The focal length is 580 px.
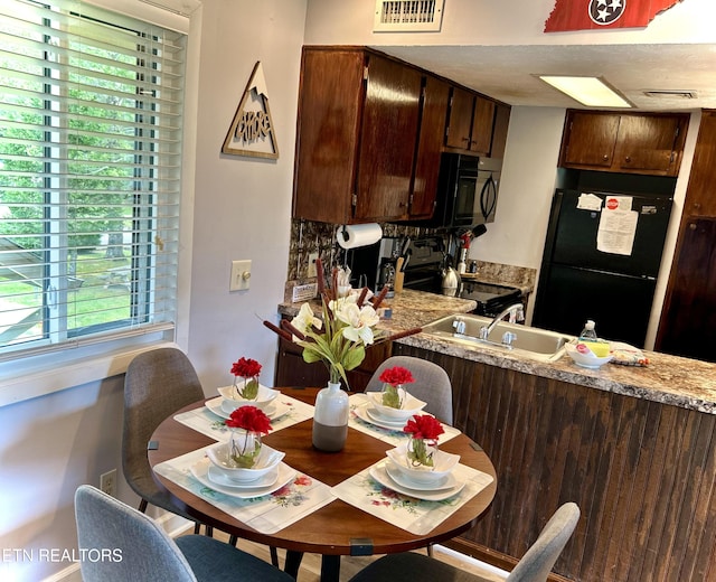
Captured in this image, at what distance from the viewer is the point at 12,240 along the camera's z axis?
5.75 feet

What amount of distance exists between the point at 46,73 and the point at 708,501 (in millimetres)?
2695

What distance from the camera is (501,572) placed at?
2463 millimetres

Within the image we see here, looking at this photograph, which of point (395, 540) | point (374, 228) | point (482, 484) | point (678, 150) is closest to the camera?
point (395, 540)

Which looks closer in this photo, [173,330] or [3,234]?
[3,234]

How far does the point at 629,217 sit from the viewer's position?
3871 millimetres

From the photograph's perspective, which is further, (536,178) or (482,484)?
(536,178)

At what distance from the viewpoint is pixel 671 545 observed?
2.19 metres

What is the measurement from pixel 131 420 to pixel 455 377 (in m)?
1.32

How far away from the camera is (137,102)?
6.84 feet

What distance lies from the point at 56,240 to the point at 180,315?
57cm

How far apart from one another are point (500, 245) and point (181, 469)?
3.54 meters

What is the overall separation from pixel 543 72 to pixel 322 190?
1171 millimetres

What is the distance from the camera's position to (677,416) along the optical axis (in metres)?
2.12

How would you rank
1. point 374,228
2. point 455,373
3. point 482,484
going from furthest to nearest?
point 374,228, point 455,373, point 482,484

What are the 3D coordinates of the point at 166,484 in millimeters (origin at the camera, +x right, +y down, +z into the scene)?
(-474, 476, 1426)

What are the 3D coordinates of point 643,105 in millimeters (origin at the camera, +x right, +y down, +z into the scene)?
(1748, -1132, 3533)

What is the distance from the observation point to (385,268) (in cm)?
352

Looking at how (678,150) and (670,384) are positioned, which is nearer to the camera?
(670,384)

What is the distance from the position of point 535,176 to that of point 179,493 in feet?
12.0

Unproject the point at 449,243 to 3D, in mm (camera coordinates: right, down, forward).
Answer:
(717, -374, 4543)

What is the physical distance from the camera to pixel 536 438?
7.81ft

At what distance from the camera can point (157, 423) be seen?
2.07 m
